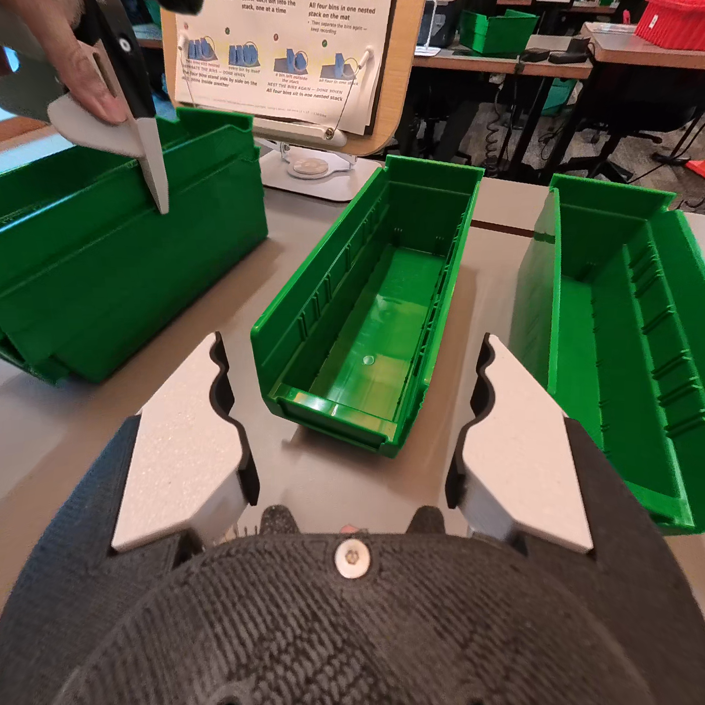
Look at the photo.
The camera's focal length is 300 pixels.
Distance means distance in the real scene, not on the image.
<question>Give an estimate of the distance between the point at (231,302) and the point at (389,372).</question>
<answer>Approximately 19.2 centimeters.</answer>
<question>Can you tell how far the point at (22,10) is from the camera?</question>
<answer>Approximately 15.7 centimeters.</answer>
<question>Is the point at (552,349) less than 8 centimeters away from where the picture was taken?</question>
<answer>No.</answer>
<question>From the camera, how far is the point at (235,210)?</question>
<answer>Approximately 32.9 centimeters.</answer>
<question>Estimate the distance between the camera and the point at (231,302).</question>
<answer>Approximately 33.0 centimeters.</answer>
